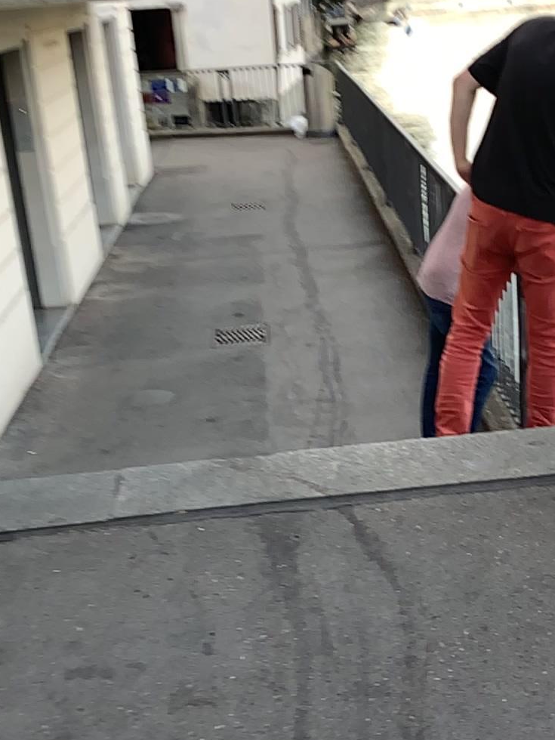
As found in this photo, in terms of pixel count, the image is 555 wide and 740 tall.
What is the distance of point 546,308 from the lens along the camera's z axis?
406cm

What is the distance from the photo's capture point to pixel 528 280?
13.3 feet

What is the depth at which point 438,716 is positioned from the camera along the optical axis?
2219mm

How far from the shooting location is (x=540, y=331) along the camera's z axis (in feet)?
13.4

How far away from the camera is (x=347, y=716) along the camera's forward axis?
7.38 ft

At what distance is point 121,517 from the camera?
10.2ft

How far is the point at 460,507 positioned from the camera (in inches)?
117

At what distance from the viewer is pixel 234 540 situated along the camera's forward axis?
9.63 ft

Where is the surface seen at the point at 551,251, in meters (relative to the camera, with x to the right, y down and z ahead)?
(0.92, -0.40, 3.98)

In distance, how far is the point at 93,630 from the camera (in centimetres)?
262
